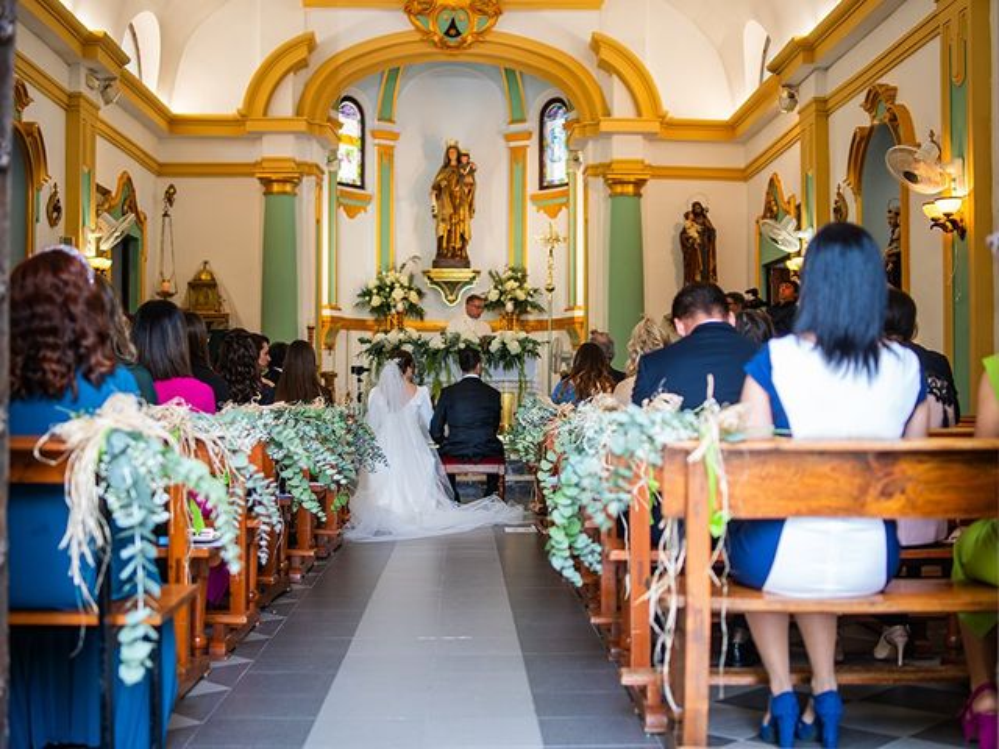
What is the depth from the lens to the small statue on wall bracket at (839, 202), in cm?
1142.2
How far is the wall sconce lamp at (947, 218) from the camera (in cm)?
841.4
